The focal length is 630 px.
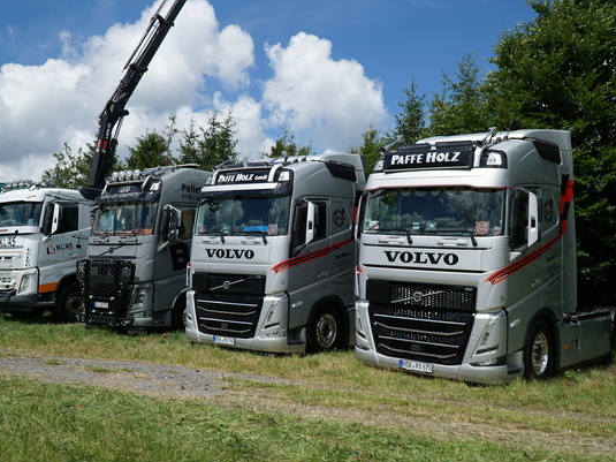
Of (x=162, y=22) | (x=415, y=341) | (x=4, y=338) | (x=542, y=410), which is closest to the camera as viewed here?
(x=542, y=410)

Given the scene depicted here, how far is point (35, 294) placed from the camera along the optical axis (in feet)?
52.3

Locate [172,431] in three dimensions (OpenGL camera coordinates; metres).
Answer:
(-1.14, -1.68, -5.30)

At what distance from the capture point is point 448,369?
351 inches

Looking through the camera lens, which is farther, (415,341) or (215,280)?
(215,280)

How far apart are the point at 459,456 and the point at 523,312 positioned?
4380mm

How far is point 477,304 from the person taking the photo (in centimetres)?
867

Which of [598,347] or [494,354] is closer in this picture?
[494,354]

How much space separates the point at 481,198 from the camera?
8.79 metres

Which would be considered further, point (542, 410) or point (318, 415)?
point (542, 410)

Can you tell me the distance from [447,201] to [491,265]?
3.65ft

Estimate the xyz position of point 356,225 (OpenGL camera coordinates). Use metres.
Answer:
(0.77, 0.09, -10.06)

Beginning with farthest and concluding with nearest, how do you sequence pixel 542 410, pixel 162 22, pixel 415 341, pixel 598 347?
1. pixel 162 22
2. pixel 598 347
3. pixel 415 341
4. pixel 542 410

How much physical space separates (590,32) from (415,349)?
8.80 metres

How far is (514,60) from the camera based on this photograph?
47.2 ft

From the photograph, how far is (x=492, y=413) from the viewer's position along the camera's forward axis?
7.19m

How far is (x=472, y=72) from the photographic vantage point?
2956 cm

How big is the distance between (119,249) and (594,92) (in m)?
10.6

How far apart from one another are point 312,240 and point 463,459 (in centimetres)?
664

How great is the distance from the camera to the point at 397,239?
30.6ft

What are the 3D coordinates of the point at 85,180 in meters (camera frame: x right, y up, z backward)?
(-11.45, 2.61, -32.46)

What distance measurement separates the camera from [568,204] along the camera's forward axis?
10157mm

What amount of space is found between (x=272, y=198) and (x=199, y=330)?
2877 millimetres
